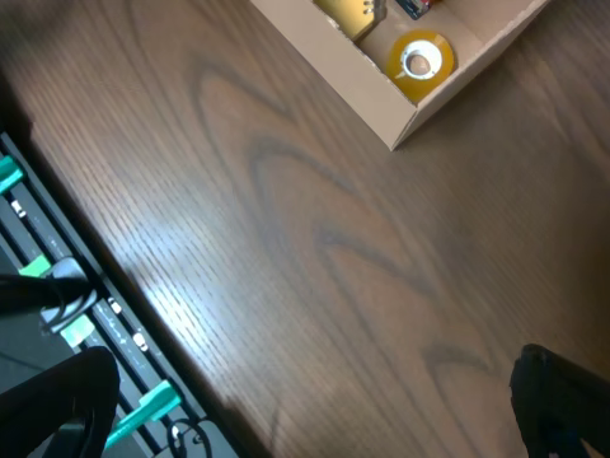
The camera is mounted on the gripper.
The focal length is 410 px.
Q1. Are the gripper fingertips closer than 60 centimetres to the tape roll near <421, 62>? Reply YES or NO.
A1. YES

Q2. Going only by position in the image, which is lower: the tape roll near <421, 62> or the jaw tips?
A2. the jaw tips

